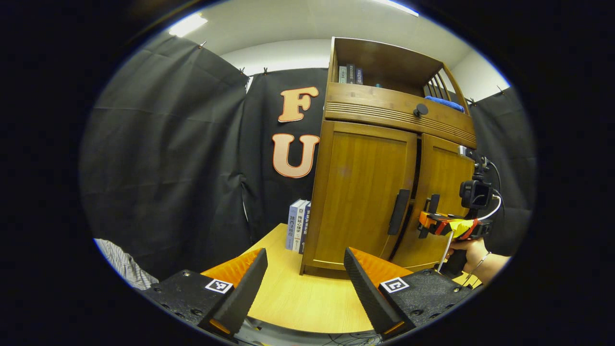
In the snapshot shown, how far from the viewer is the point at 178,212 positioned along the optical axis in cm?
58.4

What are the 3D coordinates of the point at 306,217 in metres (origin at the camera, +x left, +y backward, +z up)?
(0.002, -0.633, -0.207)

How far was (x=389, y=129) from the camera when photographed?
1.204 feet

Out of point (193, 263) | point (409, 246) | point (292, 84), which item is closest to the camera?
point (409, 246)

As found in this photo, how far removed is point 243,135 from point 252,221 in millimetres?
764

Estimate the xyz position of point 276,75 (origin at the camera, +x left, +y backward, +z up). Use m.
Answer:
(0.269, -1.049, 0.977)

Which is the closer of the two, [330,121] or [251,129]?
[330,121]

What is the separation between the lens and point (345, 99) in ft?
1.286

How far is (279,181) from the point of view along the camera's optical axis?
43.38 inches

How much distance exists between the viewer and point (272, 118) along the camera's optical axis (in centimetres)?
107.1

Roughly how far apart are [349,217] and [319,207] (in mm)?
91

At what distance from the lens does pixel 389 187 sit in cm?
37.8

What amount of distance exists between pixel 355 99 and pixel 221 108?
34.14 inches

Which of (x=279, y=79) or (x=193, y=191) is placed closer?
(x=193, y=191)

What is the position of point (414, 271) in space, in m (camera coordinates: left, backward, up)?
(-0.410, -0.361, -0.415)

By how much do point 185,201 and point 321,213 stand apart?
28.78 inches

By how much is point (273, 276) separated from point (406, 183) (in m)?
0.587

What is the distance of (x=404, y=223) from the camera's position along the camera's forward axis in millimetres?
379

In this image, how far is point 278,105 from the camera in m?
1.054

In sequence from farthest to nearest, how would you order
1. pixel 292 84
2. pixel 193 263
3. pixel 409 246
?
pixel 292 84, pixel 193 263, pixel 409 246

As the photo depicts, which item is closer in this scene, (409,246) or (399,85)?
(409,246)

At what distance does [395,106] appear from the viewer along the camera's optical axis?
0.360 meters

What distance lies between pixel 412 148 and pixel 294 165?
0.805 m
